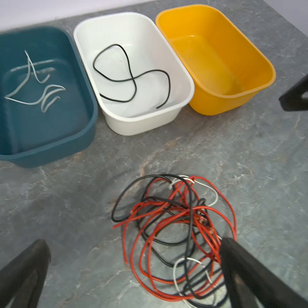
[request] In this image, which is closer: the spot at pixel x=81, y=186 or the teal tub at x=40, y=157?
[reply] the teal tub at x=40, y=157
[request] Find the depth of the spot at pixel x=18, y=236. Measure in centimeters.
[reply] 22.0cm
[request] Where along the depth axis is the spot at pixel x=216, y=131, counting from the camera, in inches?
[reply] 13.9in
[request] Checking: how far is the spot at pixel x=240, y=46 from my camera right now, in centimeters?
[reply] 38.9cm
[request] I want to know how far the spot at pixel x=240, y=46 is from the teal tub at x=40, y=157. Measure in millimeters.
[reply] 433mm
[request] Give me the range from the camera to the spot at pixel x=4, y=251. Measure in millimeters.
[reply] 209mm
